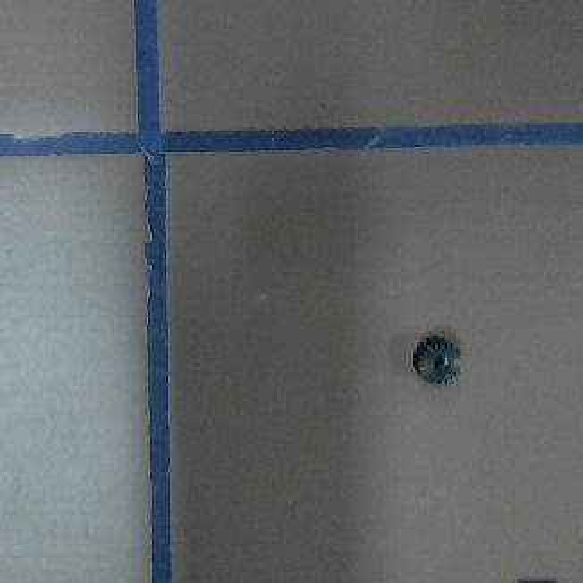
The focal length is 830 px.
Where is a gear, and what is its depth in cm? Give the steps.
Position in the image: (439, 354)
Endpoints: (437, 335), (437, 385)
Span in the image = 385 − 335 = 50 px
Actual span ≈ 2.5 cm
Distance = focal length × actual span / span in the image = 830 × 2.5 / 50 = 41.5 cm
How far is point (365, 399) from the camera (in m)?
0.413
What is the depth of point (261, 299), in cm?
40.1
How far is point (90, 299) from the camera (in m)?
0.398
